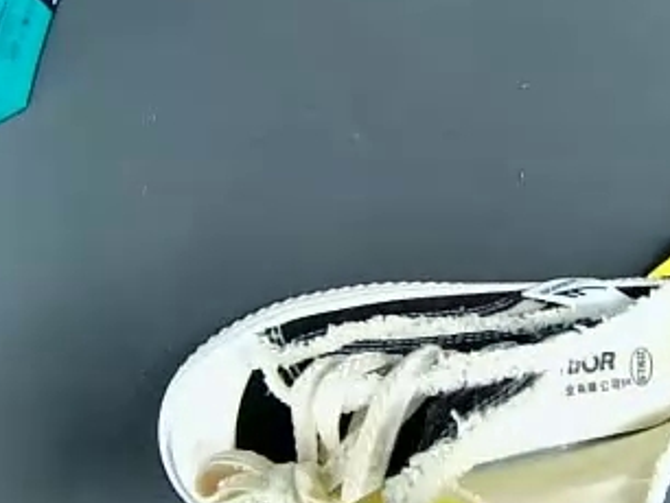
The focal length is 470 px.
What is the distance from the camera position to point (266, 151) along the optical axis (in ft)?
0.755

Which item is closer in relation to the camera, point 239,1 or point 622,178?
point 622,178

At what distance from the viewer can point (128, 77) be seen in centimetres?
25.6

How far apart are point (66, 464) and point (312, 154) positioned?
22.1 cm

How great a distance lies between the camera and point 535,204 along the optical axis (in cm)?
20.6

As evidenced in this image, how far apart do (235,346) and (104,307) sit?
0.106 meters

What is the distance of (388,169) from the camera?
219 millimetres

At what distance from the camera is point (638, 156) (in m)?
0.203

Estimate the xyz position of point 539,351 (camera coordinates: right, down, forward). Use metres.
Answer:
(0.073, 0.035, 0.151)

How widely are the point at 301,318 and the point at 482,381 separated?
73 millimetres

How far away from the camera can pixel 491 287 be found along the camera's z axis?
194mm

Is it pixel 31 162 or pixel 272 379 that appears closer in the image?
pixel 272 379

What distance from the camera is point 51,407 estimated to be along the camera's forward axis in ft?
0.735

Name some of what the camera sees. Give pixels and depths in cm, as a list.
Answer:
- shoe tongue (568, 381): 15.0 cm

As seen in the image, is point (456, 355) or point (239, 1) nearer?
point (456, 355)

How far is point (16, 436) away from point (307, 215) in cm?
22.9

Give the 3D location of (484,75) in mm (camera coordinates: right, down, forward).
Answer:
(74, -95, 222)

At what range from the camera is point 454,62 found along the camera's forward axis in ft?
0.742
